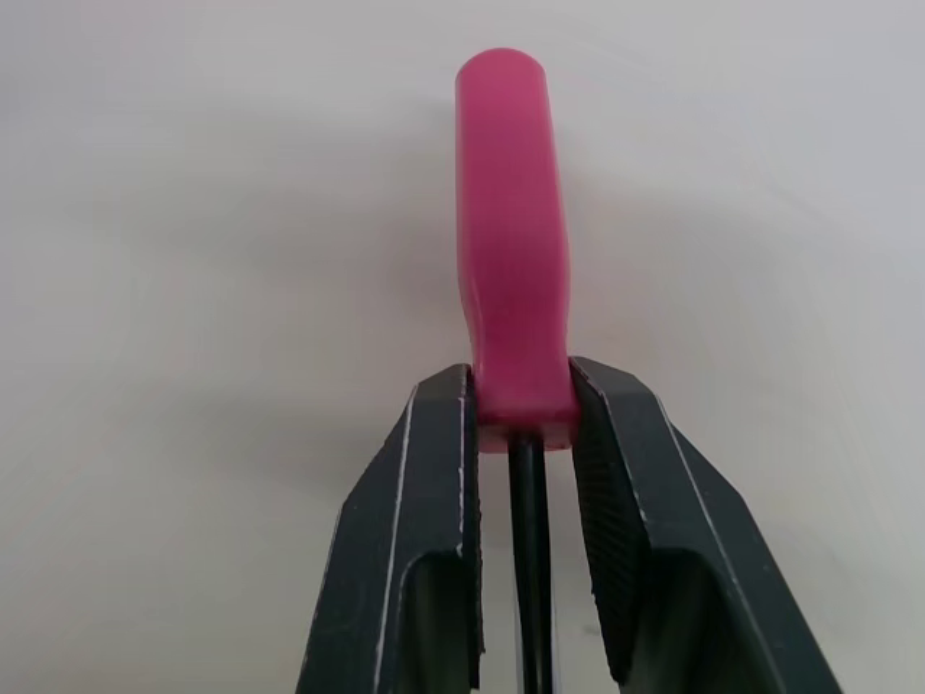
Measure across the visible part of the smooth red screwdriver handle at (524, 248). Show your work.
Real span ≈ 1.9 cm
Opposite edges: (459, 252), (567, 246)
Span in the image = √((567 - 459)² + (252 - 246)²) = 108 px
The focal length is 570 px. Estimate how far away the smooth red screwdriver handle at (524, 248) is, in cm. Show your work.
Depth = focal length · real span / span in the image = 570 · 1.9 / 108 = 10.0 cm
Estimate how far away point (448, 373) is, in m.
0.09
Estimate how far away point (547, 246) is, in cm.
9.8
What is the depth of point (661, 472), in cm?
6.4
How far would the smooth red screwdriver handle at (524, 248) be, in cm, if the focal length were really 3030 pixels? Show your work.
Depth = focal length · real span / span in the image = 3030 · 1.9 / 108 = 53.3 cm
